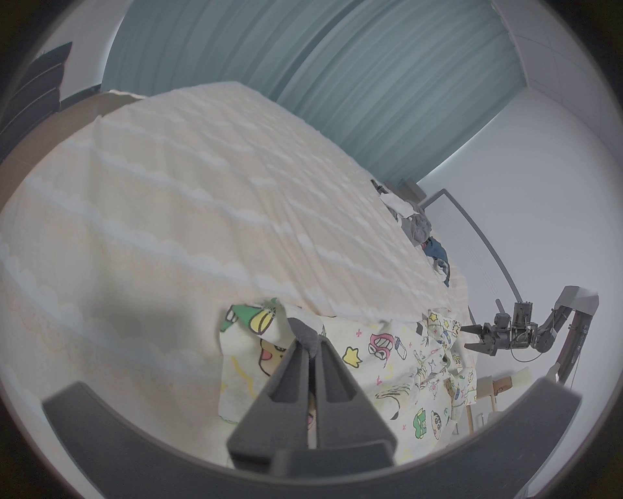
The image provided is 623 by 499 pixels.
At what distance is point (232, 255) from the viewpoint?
148 mm

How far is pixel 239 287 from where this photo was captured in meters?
0.135

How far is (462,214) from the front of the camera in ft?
4.082

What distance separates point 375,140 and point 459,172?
3.357ft

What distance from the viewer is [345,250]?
0.905 ft

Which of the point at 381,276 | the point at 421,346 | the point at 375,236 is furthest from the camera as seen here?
the point at 375,236

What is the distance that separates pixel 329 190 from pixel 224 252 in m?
0.310

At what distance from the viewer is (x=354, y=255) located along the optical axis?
0.288 m

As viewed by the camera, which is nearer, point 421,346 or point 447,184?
point 421,346

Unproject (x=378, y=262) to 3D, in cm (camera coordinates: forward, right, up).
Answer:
(33.7, 14.0, -2.6)

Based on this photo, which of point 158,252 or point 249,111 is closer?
point 158,252

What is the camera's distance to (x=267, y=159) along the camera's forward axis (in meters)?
0.294

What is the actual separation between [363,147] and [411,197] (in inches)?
34.32

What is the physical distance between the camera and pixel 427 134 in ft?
4.070

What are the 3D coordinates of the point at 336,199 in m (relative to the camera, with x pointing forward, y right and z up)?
(0.385, 0.060, 0.117)

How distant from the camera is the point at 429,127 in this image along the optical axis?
1172 mm

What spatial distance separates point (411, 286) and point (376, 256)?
0.518 feet

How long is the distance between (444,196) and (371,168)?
0.844 meters

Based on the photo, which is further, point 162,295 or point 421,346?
point 421,346

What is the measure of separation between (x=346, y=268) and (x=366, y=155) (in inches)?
60.96

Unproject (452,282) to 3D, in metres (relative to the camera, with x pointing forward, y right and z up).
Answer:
(0.889, 0.928, -0.218)

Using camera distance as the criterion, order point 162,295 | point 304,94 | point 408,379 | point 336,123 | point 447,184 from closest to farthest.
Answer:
point 162,295
point 408,379
point 304,94
point 336,123
point 447,184

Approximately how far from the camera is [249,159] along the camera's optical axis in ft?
0.818
